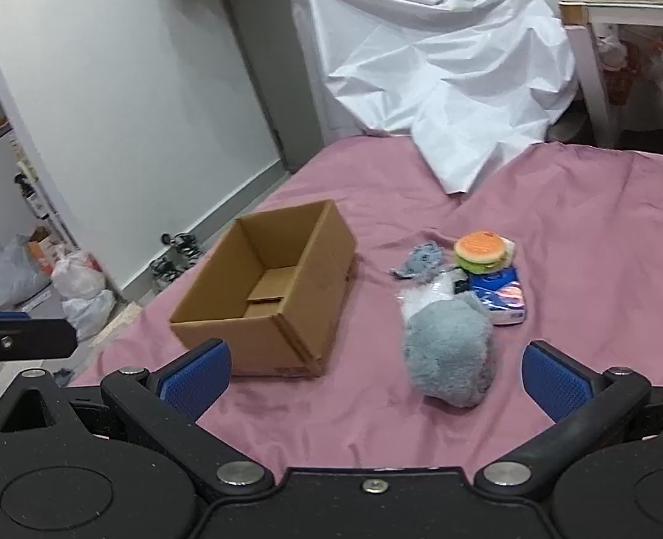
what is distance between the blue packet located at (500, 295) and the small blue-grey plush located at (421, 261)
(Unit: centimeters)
Roughly 12.3 centimetres in a straight line.
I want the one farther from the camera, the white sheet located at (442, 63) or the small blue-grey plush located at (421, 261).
The white sheet.
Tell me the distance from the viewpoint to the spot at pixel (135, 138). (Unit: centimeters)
It's about 150.5 centimetres away.
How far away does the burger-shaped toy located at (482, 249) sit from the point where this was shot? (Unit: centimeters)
Its depth is about 45.9 centimetres.
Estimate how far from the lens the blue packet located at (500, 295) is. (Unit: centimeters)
It's about 43.4 centimetres away.
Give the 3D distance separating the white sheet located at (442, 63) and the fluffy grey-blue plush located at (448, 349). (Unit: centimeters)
Looks like 74.7 centimetres.
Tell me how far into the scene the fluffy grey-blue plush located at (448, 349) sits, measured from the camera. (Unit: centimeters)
That's 35.2 centimetres.
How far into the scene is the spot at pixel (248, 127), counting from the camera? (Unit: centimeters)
Depth: 186.6 centimetres.
